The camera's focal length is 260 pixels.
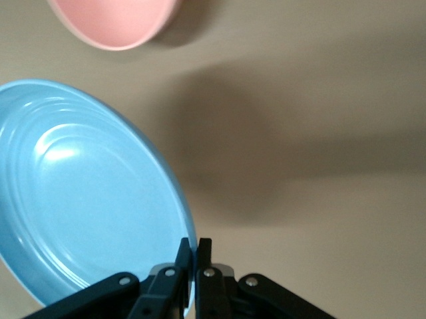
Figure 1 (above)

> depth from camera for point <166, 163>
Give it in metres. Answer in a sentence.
The distance between the lens and point <166, 163> is 0.157 m.
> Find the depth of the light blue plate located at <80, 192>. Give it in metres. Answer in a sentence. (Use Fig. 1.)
The estimated depth of the light blue plate located at <80, 192> from the camera is 0.204 m.
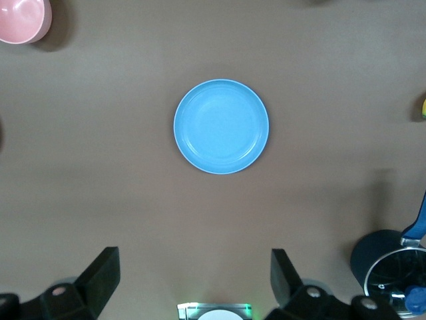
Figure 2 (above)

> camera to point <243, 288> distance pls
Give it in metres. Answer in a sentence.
From where the picture was taken, point <243, 288> is about 0.663 m away.
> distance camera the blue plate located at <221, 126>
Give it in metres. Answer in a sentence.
From the look of it, the blue plate located at <221, 126> is 0.556 m from the camera.
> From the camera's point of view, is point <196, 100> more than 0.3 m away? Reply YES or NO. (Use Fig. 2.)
YES
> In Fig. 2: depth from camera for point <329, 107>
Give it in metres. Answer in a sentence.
Point <329, 107> lies at roughly 0.542 m from the camera.
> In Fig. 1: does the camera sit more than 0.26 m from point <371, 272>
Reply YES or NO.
YES
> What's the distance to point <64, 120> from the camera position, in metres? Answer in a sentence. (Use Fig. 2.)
The z-distance from the camera to point <64, 120> is 0.579 m.
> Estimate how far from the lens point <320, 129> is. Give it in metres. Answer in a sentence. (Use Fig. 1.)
Point <320, 129> sits 0.266 m from the camera.
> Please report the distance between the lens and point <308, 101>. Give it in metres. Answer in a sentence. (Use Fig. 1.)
The picture puts point <308, 101> at a depth of 0.258 m.
